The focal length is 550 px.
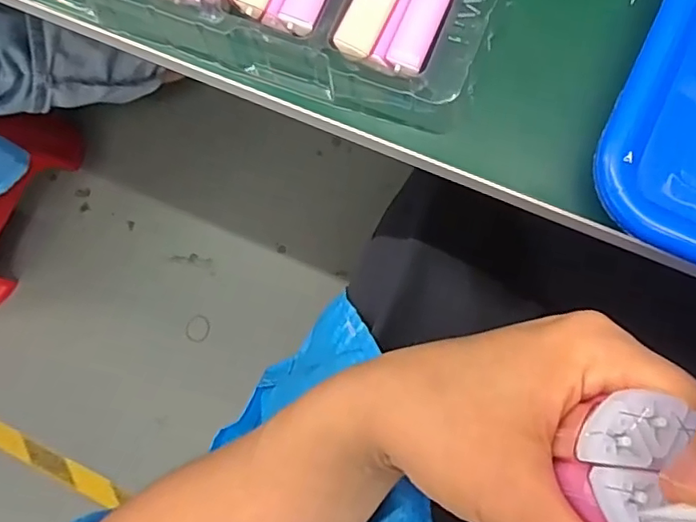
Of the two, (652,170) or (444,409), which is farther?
(652,170)

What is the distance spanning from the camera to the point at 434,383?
0.18 meters

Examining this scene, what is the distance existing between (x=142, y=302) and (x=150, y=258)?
0.265 feet

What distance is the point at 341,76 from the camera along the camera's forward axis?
231 mm

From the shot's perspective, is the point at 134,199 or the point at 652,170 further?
the point at 134,199

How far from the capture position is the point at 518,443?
15.8 centimetres

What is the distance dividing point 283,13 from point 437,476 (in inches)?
7.81

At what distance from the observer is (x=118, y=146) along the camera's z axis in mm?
1142

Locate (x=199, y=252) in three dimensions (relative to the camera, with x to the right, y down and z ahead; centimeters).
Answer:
(-26.8, -2.1, 108.4)

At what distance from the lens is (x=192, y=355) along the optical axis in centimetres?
109.8

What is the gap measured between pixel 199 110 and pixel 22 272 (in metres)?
0.47

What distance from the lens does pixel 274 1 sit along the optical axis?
245 millimetres

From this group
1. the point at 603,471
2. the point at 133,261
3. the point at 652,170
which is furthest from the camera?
the point at 133,261

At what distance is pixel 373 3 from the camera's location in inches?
9.31

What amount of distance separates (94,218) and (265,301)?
1.234 ft

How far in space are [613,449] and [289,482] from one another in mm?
124

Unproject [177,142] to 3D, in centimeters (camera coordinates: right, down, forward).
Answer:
(-32.2, -23.3, 110.6)

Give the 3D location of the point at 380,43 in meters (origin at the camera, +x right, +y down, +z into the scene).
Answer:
(0.015, -0.096, 0.236)

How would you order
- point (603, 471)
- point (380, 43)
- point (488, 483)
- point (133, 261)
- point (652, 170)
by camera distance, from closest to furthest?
point (603, 471) < point (488, 483) < point (652, 170) < point (380, 43) < point (133, 261)

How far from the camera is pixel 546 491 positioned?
15.6 cm

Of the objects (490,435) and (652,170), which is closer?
(490,435)

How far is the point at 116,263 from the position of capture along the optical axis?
3.674 feet

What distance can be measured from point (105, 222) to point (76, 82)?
0.39 m
